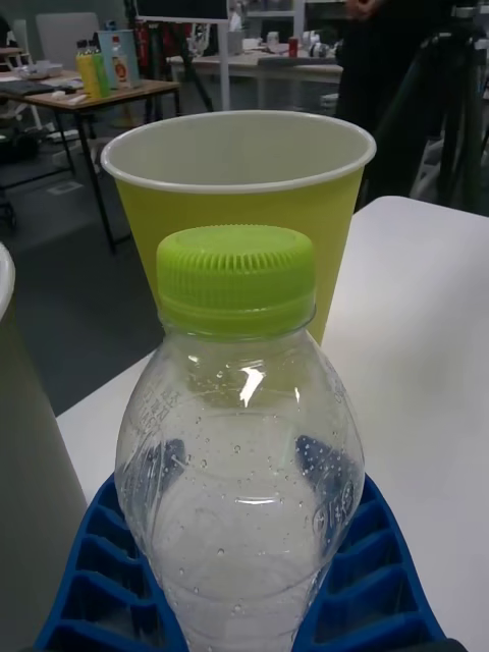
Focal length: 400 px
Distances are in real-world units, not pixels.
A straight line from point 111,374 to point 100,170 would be 7.4 ft long.
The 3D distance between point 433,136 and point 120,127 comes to 11.4 ft.
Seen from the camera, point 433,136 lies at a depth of 3.9 ft.
